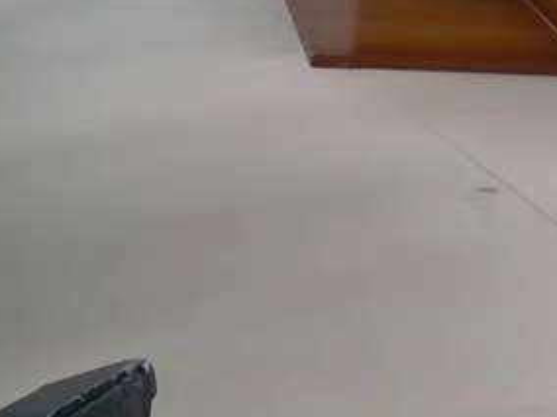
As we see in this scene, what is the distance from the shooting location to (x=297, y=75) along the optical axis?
419 mm

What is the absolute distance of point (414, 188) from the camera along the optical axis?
0.329m

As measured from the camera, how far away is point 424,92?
0.419 metres

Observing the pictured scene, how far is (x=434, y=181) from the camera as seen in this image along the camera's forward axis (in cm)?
33.6

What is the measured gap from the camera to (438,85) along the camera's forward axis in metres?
0.430

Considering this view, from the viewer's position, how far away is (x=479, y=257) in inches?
11.37

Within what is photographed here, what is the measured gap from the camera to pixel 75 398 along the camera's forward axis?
0.081 m
